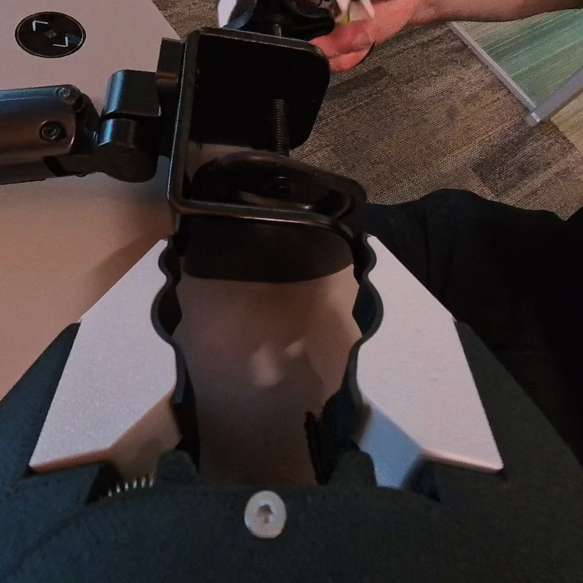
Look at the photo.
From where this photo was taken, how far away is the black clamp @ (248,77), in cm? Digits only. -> 14.0
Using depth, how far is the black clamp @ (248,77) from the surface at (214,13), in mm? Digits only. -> 1443
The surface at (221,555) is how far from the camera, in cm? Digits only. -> 4.7
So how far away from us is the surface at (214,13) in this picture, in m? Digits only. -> 1.203
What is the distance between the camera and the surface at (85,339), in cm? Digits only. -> 8.1
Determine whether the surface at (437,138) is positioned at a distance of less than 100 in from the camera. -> yep
